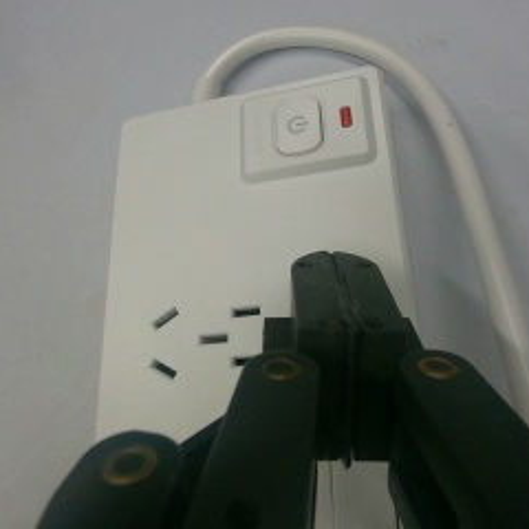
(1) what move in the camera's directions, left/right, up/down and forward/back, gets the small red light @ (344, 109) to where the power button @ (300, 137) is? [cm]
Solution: 1.2 centimeters to the left, 0.8 centimeters down and 0.1 centimeters forward.
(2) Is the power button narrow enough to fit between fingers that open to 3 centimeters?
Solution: Yes.
